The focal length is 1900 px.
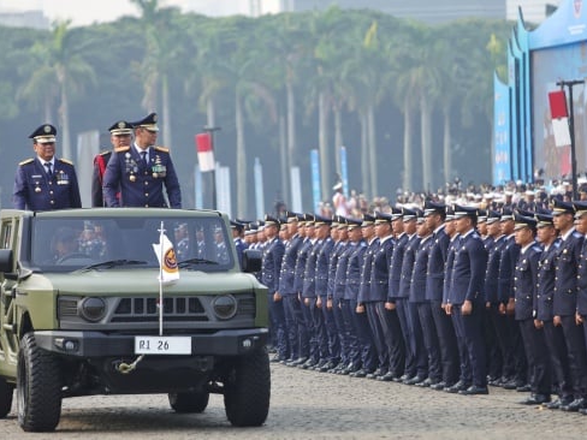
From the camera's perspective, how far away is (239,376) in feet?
50.2

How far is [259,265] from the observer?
15.5 meters

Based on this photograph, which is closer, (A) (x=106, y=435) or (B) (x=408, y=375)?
(A) (x=106, y=435)

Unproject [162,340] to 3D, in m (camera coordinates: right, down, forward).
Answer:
(-1.01, 0.93, 14.66)

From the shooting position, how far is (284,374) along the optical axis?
22.9 m

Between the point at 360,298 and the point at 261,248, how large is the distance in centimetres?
459

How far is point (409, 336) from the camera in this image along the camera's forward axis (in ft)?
68.3

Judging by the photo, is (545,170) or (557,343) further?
(545,170)

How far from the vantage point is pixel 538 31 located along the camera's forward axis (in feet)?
175

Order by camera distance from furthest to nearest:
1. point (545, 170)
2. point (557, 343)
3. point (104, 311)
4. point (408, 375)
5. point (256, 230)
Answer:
point (545, 170), point (256, 230), point (408, 375), point (557, 343), point (104, 311)

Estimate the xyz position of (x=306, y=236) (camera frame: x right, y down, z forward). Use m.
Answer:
(0.16, 0.21, 24.53)

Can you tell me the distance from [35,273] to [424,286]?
5.95m

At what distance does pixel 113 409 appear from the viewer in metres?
17.9

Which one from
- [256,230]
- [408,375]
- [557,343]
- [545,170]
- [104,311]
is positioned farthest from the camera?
[545,170]

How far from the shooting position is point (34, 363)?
14.8 m

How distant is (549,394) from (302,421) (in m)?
2.73

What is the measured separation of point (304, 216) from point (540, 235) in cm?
745

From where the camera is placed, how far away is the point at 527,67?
54318mm

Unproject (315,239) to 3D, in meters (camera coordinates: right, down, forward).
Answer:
(0.28, 0.25, 24.14)

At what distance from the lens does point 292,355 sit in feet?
83.1

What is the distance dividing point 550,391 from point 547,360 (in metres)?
0.30

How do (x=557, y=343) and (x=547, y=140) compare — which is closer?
(x=557, y=343)

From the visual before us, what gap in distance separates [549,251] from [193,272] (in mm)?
3703
